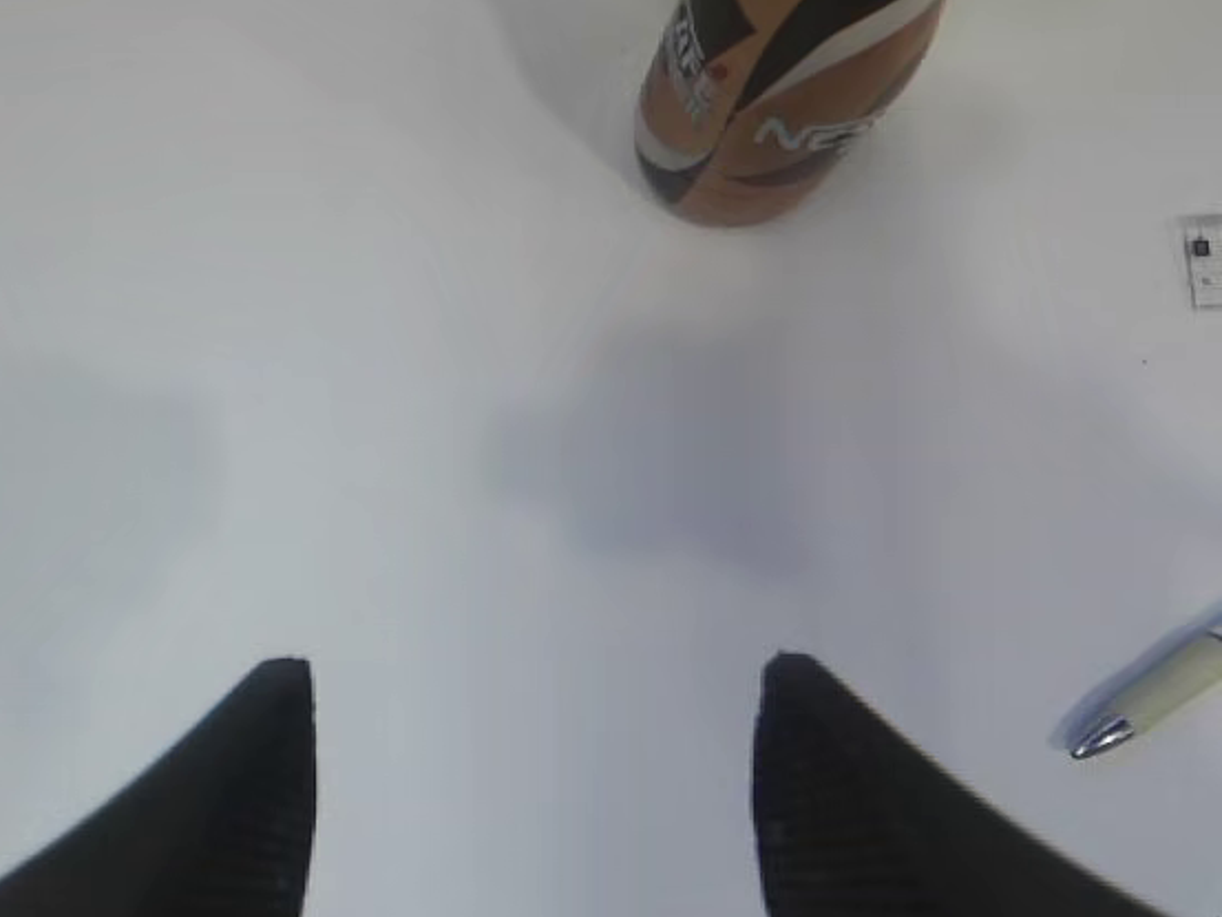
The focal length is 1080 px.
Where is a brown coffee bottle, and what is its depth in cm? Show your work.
Location: (787, 51)
Edge pixels: (672, 20), (883, 112)
Apparent span = sqrt((883 - 672)^2 + (112 - 20)^2) = 230 px
Physical span ≈ 5.5 cm
Distance from the camera = focal length * physical span / apparent span = 1080 * 5.5 / 230 = 25.8 cm
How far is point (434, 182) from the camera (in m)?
0.317
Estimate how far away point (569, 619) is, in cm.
29.8
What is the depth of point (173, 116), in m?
0.313
